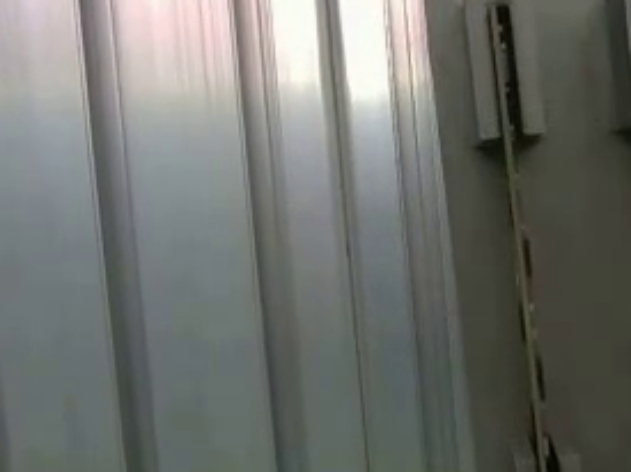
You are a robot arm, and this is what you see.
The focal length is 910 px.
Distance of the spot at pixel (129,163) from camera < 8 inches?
Nope.
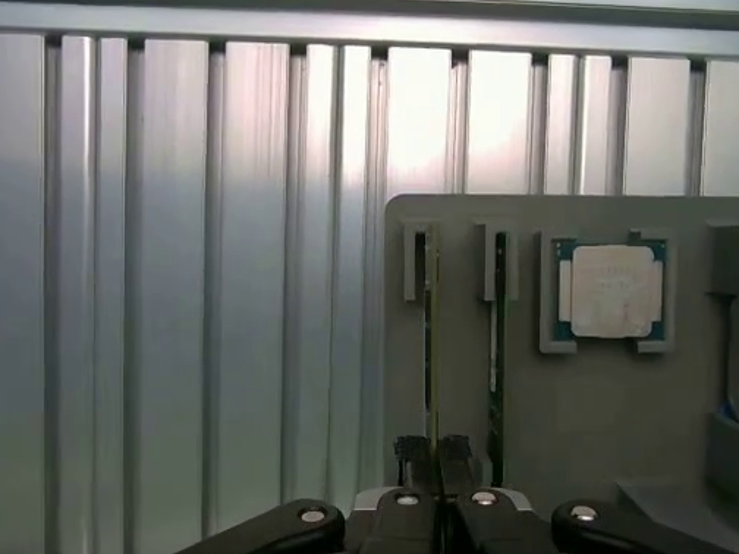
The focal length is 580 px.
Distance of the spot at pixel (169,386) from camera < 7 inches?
Nope.
